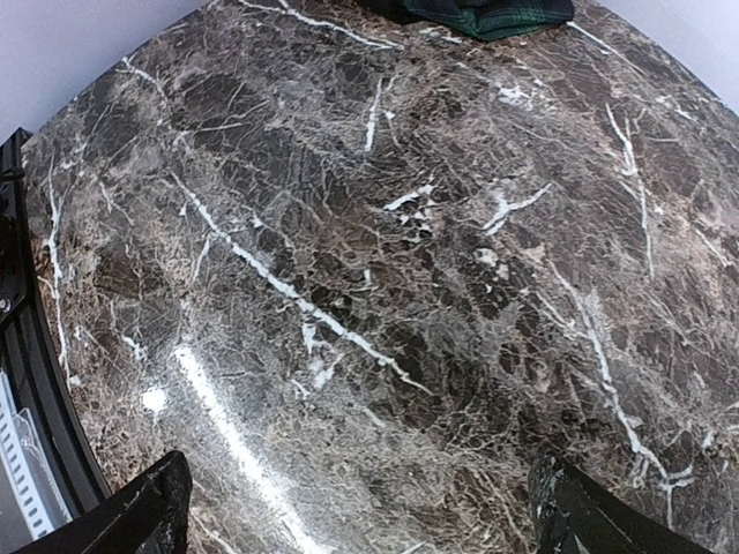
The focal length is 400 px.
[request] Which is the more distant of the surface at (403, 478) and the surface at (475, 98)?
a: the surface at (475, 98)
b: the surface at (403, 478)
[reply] a: the surface at (475, 98)
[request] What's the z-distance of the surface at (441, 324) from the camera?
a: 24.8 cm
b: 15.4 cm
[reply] a: 24.8 cm
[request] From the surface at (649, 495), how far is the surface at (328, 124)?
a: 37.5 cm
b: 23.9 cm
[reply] a: 37.5 cm
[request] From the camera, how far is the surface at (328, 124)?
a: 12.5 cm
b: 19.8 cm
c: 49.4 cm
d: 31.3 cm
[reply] d: 31.3 cm
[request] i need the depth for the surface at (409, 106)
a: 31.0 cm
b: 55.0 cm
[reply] a: 31.0 cm
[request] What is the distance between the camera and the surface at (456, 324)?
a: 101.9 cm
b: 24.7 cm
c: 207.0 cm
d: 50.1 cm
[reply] b: 24.7 cm
